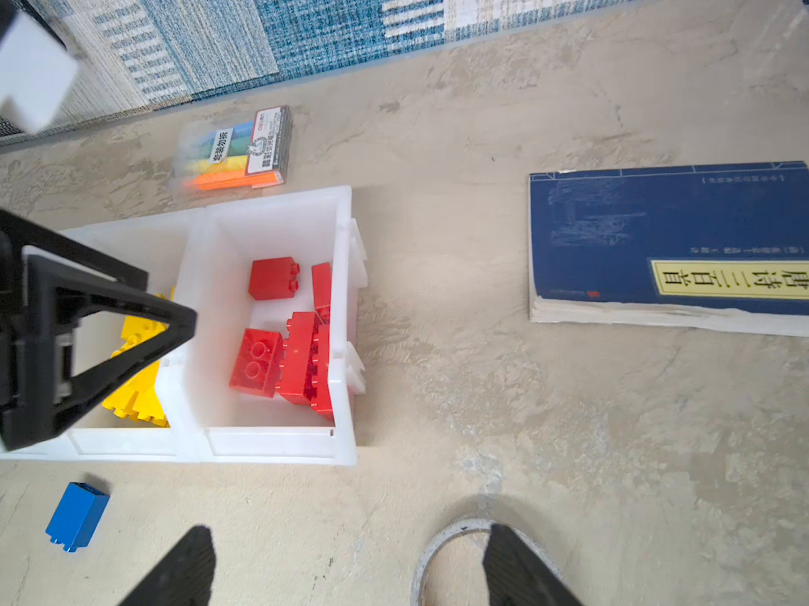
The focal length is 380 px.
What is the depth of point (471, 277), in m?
0.319
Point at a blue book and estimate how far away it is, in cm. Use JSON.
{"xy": [697, 246], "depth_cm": 27.1}
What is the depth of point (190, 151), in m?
0.440
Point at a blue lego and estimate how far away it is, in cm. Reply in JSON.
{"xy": [81, 505], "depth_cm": 31.1}
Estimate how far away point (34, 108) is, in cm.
13.3
